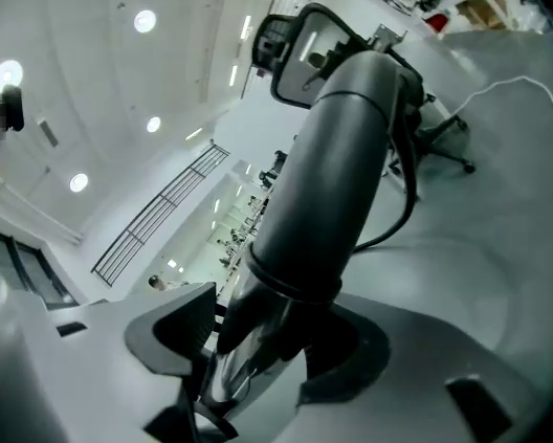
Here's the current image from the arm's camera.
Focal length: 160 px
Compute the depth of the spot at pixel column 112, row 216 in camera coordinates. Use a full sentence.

Looking through the camera, the spot at pixel column 112, row 216 is about 133.2 inches away.

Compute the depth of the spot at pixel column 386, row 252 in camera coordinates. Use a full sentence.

Looking through the camera, the spot at pixel column 386, row 252 is about 35.2 inches away.

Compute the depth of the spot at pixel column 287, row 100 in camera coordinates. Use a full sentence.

Looking through the camera, the spot at pixel column 287, row 100 is about 28.2 inches away.

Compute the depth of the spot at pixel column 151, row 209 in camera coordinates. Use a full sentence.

Looking through the camera, the spot at pixel column 151, row 209 is about 158.2 inches away.

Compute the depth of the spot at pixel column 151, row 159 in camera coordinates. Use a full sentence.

Looking through the camera, the spot at pixel column 151, row 159 is about 178.1 inches away.

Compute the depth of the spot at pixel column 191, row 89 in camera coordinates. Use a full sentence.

Looking through the camera, the spot at pixel column 191, row 89 is about 189.0 inches away.

